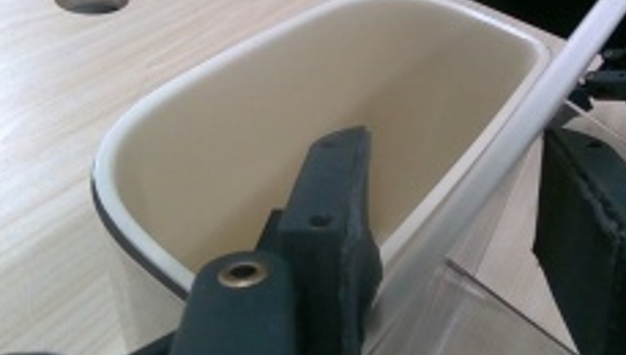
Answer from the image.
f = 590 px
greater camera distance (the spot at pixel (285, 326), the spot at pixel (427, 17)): The spot at pixel (427, 17).
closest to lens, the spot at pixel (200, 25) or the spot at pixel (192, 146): The spot at pixel (192, 146).
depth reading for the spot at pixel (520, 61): 0.21 m.
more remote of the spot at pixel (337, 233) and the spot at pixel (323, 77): The spot at pixel (323, 77).
